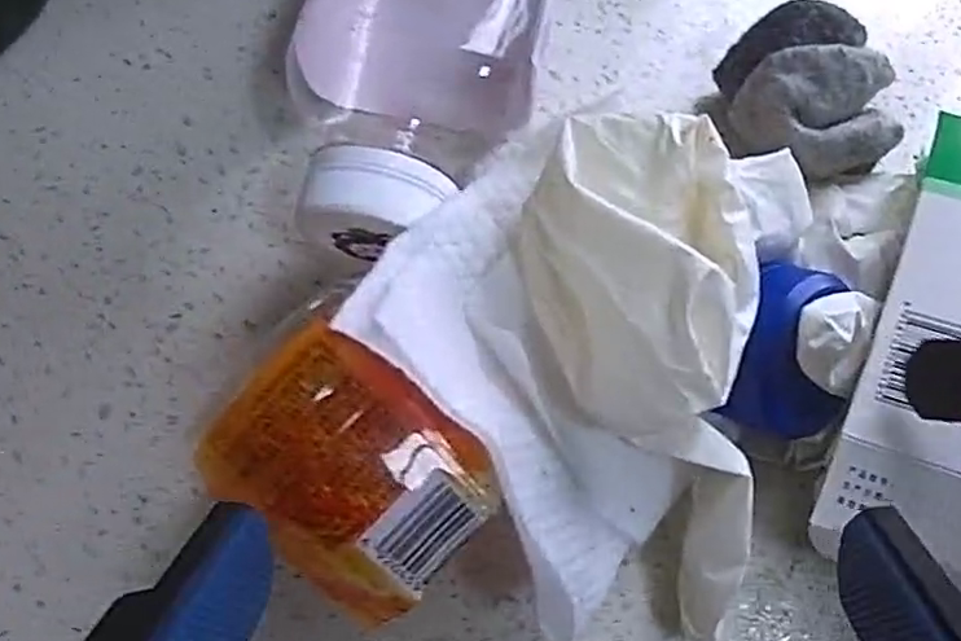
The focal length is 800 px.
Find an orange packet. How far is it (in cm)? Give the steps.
Location: (328, 461)
Edge pixels: (246, 381), (448, 559)
Span in the image = √((448 - 246)² + (559 - 381)²) = 269 px
True span ≈ 5.5 cm
Depth = focal length × true span / span in the image = 800 × 5.5 / 269 = 16.4 cm
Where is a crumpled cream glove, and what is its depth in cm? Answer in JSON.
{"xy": [641, 249], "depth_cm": 17.0}
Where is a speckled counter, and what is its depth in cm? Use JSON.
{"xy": [20, 329], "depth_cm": 20.6}
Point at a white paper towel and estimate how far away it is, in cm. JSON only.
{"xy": [461, 302], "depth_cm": 18.1}
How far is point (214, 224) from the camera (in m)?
0.23
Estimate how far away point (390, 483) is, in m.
0.16
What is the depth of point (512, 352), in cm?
18.5
